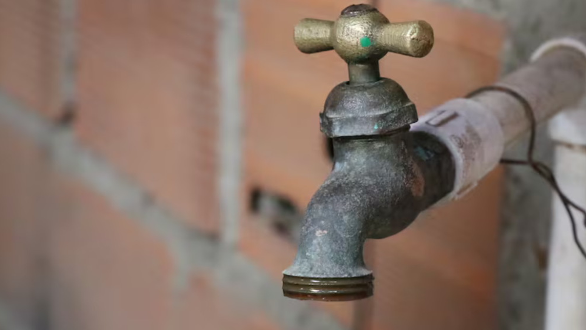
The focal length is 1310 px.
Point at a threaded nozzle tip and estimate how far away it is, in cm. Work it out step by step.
Position in the image: (328, 288)
Opposite edges: (282, 287), (372, 288)
Apparent span = √((372 − 282)² + (288 − 287)²) = 90 px
Physical span ≈ 2.6 cm
Distance = focal length × physical span / apparent span = 1310 × 2.6 / 90 = 37.8 cm
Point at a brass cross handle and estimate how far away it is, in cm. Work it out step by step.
Position in the image: (363, 36)
Opposite edges: (294, 33), (433, 37)
Apparent span = √((433 − 294)² + (37 − 33)²) = 139 px
Physical span ≈ 4.1 cm
Distance = focal length × physical span / apparent span = 1310 × 4.1 / 139 = 38.6 cm
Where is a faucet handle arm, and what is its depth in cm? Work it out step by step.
Position in the image: (406, 38)
Opposite edges: (375, 36), (433, 40)
Apparent span = √((433 − 375)² + (40 − 36)²) = 58 px
Physical span ≈ 1.7 cm
Distance = focal length × physical span / apparent span = 1310 × 1.7 / 58 = 38.4 cm
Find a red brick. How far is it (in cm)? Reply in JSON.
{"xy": [9, 210], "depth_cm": 112.5}
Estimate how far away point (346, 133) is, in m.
0.403
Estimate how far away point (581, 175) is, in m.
0.462
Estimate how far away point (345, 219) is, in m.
0.393
